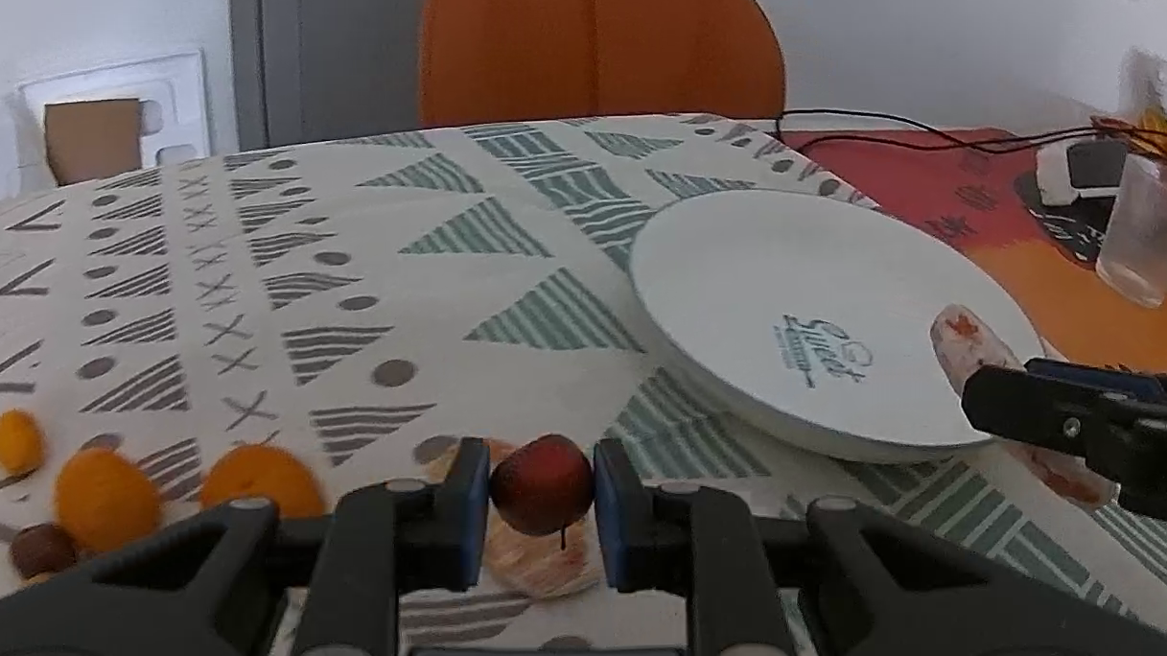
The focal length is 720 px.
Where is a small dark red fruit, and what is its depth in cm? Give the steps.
Location: (541, 481)
Edges: (523, 446), (565, 528)
Size in pixels = √((565 − 523)² + (528 − 446)²) = 92 px
True size ≈ 1.8 cm
Distance from the camera = focal length × true size / size in pixels = 720 × 1.8 / 92 = 14.1 cm
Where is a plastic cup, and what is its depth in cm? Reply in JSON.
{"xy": [1153, 242], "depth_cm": 40.2}
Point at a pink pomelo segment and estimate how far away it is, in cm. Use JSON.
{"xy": [544, 568], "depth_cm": 20.9}
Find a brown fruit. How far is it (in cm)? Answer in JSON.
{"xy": [42, 549], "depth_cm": 17.3}
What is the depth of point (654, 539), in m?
0.098
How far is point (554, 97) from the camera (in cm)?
80.5
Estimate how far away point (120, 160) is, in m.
1.419
